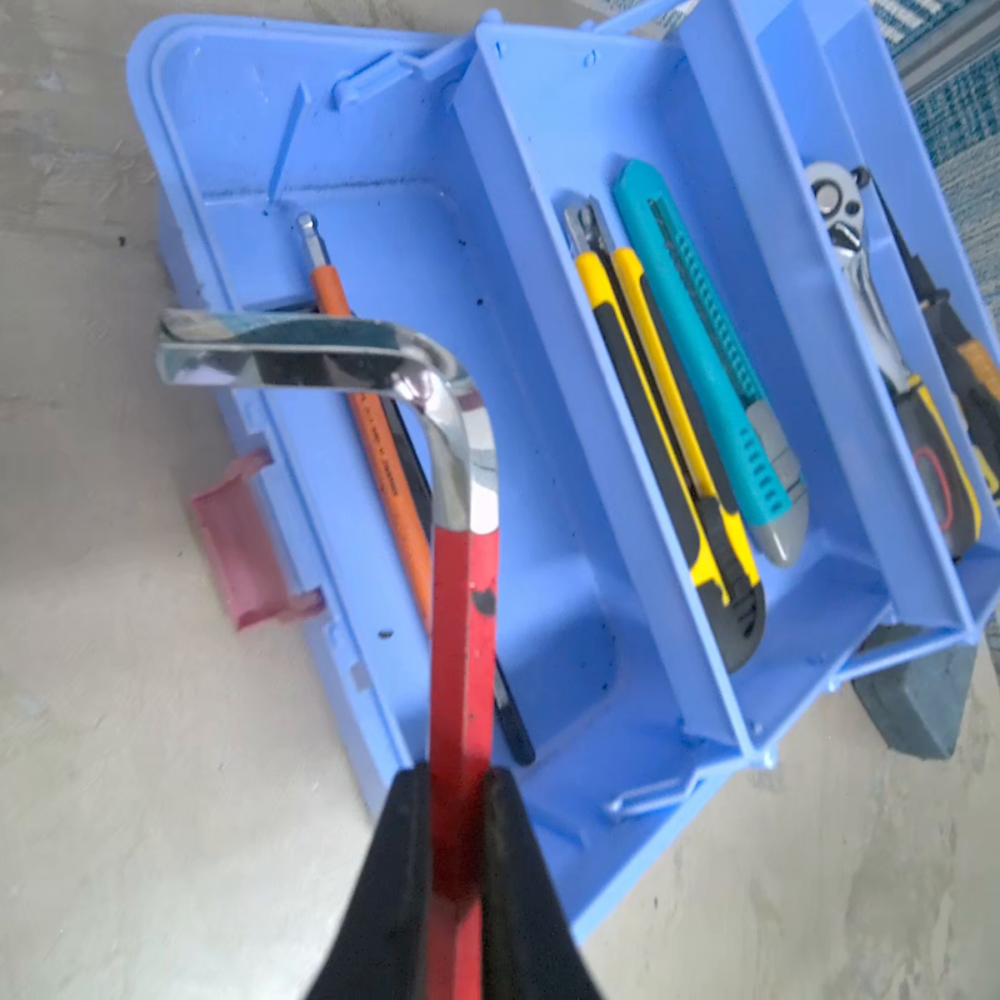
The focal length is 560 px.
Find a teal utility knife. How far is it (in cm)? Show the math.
Pixel: (758, 456)
Edge pixels: (634, 160), (799, 555)
Span in pixels = √((799 − 634)² + (555 − 160)²) = 428 px
True span ≈ 15.7 cm
Distance = focal length × true span ÷ span in pixels = 560 × 15.7 ÷ 428 = 20.5 cm
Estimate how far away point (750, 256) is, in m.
0.235
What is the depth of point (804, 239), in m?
0.190
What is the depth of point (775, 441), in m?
0.220
